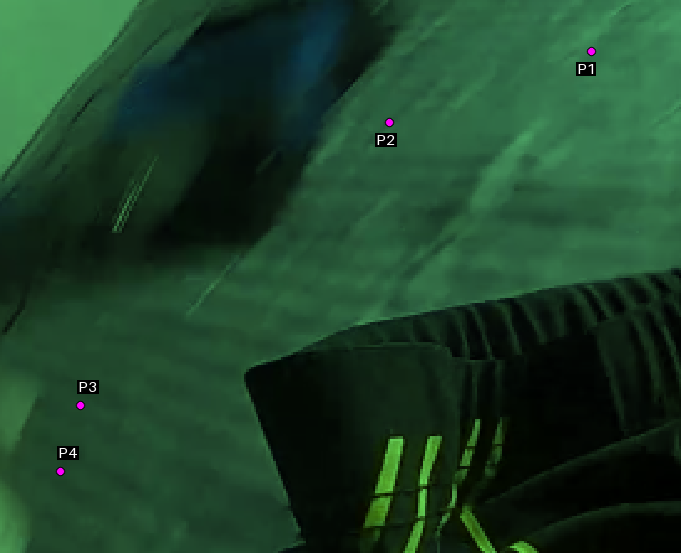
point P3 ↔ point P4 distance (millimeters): 48
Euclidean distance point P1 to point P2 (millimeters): 151
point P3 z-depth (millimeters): 410
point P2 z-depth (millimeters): 447
